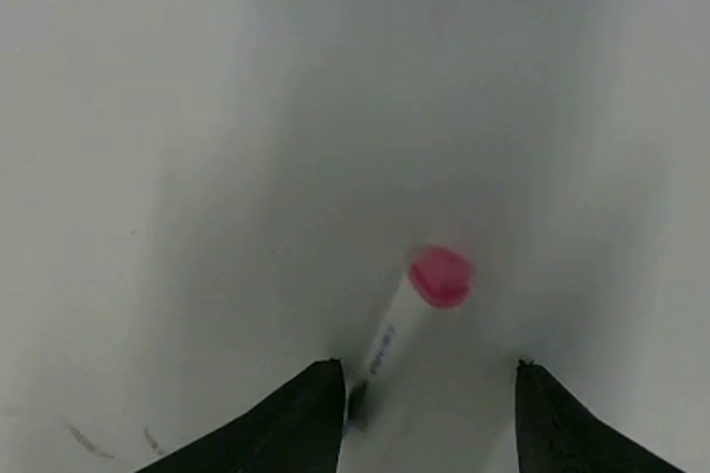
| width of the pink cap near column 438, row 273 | 1.3 centimetres |
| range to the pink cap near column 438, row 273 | 13.9 centimetres |
